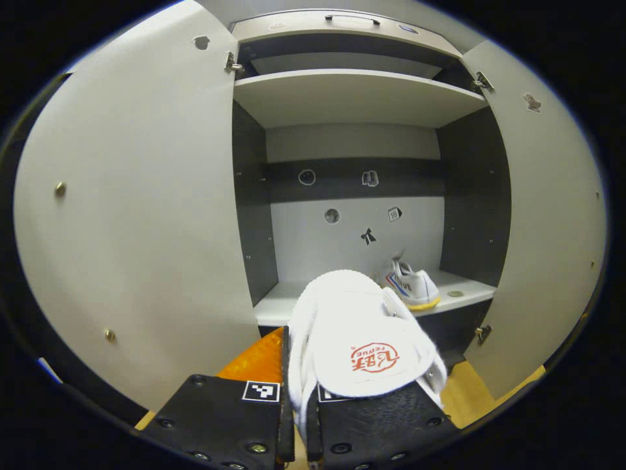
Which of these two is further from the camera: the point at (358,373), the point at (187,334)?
point at (187,334)
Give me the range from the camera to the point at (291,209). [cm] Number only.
52.2
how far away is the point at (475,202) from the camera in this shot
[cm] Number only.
34.7
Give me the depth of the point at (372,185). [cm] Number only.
50.8
